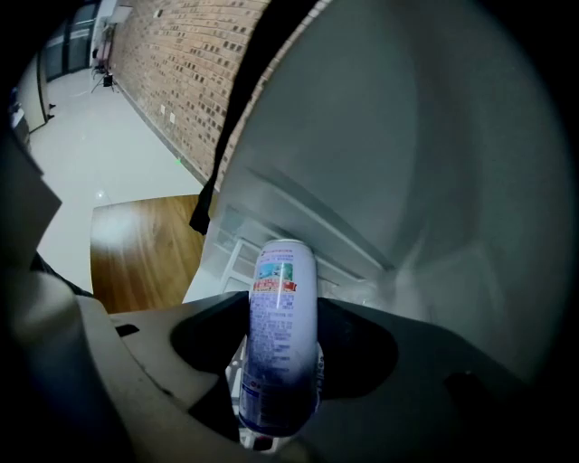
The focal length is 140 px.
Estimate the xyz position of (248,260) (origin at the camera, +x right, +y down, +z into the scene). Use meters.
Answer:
(-0.055, 0.046, 0.180)

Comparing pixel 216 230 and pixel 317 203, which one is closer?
pixel 317 203

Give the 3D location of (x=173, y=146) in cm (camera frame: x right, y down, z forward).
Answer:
(-129.7, -91.5, 113.1)

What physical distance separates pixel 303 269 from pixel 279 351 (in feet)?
0.18

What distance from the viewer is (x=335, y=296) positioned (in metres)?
0.19

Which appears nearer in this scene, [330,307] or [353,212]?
[330,307]

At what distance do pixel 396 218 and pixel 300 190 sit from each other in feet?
0.25

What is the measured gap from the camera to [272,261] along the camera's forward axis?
0.10m

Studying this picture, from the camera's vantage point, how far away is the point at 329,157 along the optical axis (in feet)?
0.22

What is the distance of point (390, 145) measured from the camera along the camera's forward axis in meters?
0.05

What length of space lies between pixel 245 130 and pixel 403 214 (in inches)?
4.67

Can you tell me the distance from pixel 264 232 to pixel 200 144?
4.446ft

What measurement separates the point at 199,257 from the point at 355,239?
0.40 m

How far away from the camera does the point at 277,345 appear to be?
66 millimetres

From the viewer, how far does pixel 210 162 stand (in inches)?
41.37

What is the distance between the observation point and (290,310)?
0.255 feet

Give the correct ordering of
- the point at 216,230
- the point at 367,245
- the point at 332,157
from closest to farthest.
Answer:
the point at 332,157 < the point at 367,245 < the point at 216,230

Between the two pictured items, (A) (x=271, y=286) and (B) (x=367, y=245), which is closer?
(A) (x=271, y=286)

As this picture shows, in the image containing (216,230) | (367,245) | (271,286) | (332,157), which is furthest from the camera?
(216,230)

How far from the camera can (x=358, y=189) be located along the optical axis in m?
0.08

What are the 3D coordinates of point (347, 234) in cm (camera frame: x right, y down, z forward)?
(5.2, 0.6, 11.3)

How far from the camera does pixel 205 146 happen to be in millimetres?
961

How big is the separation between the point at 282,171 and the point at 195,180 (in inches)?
62.71
